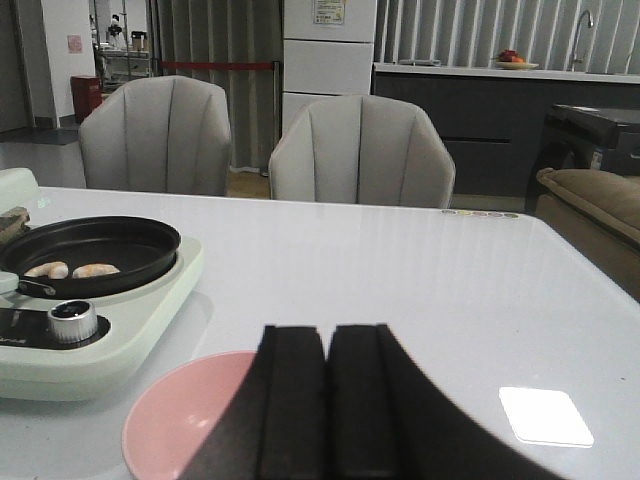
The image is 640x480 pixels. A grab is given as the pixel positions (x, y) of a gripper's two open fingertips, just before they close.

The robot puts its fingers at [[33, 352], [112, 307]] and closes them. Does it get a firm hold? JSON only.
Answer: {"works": true}

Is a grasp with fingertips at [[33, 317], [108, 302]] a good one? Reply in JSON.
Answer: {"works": false, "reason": "misses"}

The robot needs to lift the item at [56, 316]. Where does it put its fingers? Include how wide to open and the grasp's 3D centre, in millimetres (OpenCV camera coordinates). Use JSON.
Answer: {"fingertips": [[33, 335], [113, 320]], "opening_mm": 55, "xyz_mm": [-186, 76, 380]}

